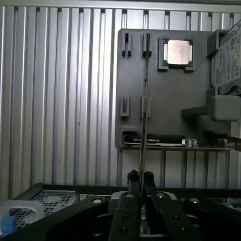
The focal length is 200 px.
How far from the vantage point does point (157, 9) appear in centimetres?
36.1

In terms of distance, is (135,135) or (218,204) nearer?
(218,204)

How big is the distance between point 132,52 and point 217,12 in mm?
178

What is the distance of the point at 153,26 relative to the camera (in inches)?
14.15

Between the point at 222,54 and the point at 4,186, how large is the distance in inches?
17.11

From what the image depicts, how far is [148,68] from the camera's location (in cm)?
34.9

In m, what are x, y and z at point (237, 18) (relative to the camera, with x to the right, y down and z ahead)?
(0.215, -0.187, 0.357)

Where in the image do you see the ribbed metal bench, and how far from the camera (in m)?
[39,100], 0.362 m

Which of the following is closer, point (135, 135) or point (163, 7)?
point (135, 135)

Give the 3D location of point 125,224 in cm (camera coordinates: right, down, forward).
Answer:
(0.2, 4.2, 8.0)

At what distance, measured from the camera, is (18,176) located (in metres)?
0.360

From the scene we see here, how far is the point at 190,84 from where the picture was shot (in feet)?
1.141

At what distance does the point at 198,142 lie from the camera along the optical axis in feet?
0.931

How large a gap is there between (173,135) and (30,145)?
0.832ft

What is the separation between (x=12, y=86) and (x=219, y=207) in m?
0.380

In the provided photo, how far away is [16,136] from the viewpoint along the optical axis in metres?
0.361

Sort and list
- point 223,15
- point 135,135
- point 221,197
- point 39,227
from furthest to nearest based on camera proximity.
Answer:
point 223,15, point 221,197, point 135,135, point 39,227

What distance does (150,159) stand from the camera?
36.1cm

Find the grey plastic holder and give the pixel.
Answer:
[170,115]
